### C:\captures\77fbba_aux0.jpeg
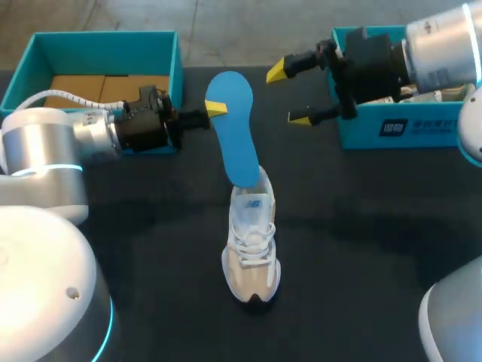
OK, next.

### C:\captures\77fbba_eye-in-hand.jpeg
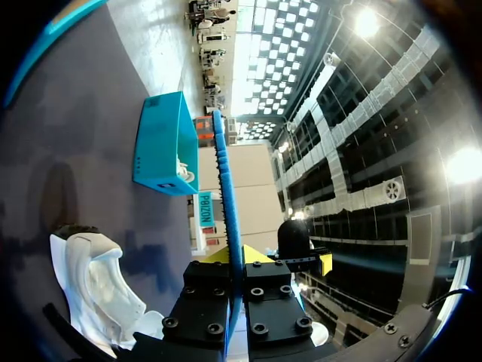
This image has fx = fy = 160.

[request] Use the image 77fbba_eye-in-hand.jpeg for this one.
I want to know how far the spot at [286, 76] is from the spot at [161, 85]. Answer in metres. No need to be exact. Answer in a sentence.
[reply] It's about 6.4 m.
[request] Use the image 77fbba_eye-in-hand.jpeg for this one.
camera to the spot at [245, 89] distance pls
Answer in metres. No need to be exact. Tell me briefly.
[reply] Approximately 6.8 m.
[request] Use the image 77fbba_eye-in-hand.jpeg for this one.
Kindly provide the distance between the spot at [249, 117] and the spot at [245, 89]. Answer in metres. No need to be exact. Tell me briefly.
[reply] Roughly 1.6 m in a straight line.
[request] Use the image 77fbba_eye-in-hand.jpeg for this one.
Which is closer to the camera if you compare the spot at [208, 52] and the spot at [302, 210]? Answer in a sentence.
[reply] The spot at [208, 52] is the nearer one.
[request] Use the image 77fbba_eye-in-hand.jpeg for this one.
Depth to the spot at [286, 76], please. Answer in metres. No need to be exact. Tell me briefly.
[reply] Estimated at 6.2 m.
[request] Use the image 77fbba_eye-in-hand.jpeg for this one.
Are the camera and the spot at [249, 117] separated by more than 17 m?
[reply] no
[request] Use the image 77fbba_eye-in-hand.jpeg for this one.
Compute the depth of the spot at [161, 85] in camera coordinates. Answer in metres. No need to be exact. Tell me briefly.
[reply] Around 2.2 m.
